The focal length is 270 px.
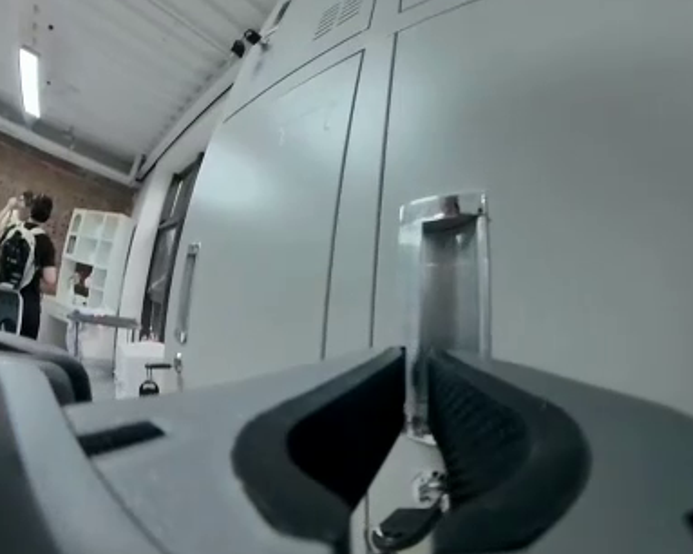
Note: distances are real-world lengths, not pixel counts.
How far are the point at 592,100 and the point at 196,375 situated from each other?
35.5 cm

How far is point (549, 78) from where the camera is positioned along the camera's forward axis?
0.081 metres

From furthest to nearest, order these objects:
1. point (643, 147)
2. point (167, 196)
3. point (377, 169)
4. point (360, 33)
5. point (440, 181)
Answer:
1. point (167, 196)
2. point (360, 33)
3. point (377, 169)
4. point (440, 181)
5. point (643, 147)

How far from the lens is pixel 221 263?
0.252 m

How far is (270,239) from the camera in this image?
0.664ft

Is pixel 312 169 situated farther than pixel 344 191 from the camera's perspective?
Yes

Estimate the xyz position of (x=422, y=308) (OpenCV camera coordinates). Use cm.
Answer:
(3.2, 1.5, 11.8)

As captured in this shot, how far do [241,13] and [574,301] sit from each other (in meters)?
2.263

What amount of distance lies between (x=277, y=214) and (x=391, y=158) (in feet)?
0.327

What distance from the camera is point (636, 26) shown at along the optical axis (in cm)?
4.7

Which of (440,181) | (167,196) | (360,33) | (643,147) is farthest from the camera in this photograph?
(167,196)

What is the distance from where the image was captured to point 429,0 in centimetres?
13.6

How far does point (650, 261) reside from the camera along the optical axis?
56mm

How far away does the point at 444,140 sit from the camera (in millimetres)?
117

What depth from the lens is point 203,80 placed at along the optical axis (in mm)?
1998

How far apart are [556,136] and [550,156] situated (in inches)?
0.39

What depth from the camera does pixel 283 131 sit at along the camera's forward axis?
0.736ft

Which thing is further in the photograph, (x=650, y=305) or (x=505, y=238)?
(x=505, y=238)

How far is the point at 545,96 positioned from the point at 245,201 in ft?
0.787

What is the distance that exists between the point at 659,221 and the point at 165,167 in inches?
165.47

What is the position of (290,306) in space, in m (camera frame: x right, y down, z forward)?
(-0.034, 0.018, 0.175)

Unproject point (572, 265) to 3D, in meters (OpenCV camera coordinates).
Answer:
(0.078, -0.001, 0.076)

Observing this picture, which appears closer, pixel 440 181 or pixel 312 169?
pixel 440 181
